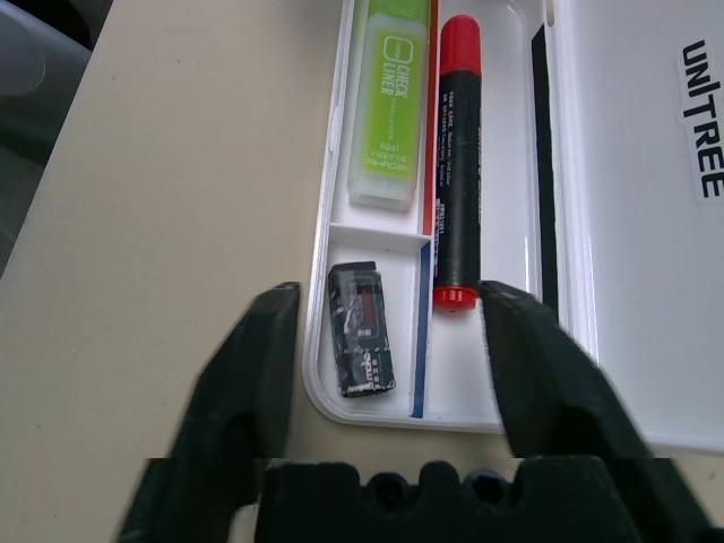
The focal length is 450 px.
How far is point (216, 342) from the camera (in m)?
0.15
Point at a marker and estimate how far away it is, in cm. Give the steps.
Location: (458, 102)
Opposite edges: (436, 163), (479, 164)
Apparent size = sqrt((479 - 436)**2 + (164 - 163)**2) = 43 px
Physical size ~ 1.6 cm
Depth = focal length * physical size / apparent size = 450 * 1.6 / 43 = 16.7 cm
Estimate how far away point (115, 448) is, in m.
0.13
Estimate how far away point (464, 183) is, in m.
0.16
